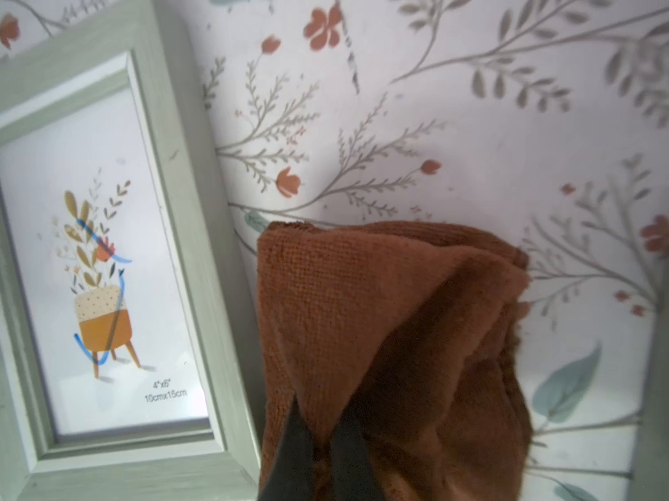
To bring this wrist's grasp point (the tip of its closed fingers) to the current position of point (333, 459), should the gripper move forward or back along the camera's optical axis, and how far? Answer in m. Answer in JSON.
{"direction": "back", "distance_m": 0.028}

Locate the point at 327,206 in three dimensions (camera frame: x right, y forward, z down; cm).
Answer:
(-0.3, 12.0, -1.8)

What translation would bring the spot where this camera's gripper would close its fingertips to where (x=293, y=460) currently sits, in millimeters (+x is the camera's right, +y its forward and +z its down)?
(-5, -32, -5)

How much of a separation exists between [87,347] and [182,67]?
141 millimetres

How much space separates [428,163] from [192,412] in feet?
0.501

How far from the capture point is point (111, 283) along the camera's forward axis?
0.453 feet

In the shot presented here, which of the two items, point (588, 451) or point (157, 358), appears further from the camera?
point (157, 358)

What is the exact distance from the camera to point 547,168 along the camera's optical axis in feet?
0.349

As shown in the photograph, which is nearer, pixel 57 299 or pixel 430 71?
pixel 430 71

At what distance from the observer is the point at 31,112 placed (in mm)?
135

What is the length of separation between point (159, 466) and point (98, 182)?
0.135 meters

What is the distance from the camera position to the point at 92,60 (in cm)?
12.7

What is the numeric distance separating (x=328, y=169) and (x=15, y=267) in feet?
0.595

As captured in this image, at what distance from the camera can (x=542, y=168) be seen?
0.350ft

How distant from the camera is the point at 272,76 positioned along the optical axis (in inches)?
4.69

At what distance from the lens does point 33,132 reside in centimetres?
14.0

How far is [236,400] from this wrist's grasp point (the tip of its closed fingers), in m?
0.047

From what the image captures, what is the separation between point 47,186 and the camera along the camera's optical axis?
14.1cm

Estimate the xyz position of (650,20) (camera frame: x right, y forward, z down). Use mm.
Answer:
(106, 98, -73)

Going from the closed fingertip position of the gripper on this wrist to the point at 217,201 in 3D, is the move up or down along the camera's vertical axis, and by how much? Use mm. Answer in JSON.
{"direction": "up", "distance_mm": 69}

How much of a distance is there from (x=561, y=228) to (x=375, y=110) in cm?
8.1

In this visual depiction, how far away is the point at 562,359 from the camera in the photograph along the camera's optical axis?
0.362ft

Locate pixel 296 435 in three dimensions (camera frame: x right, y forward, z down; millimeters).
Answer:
(-10, 72, 44)
